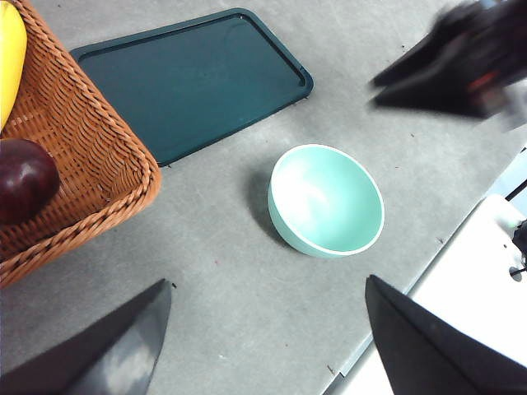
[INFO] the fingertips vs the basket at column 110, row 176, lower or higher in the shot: Lower.
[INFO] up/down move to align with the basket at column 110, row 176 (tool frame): Down by 2.6 cm.
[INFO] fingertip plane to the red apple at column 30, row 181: 14.8 cm.
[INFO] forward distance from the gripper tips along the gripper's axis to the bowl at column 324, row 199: 29.8 cm.
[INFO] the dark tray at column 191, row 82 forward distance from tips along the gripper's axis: 35.2 cm.
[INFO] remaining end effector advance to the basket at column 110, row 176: 20.7 cm.
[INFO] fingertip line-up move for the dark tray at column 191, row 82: Left by 9.2 cm, up by 4.4 cm.
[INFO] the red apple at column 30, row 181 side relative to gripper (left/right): Left.
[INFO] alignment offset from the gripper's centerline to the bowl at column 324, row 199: Right by 6.3 cm, down by 8.2 cm.
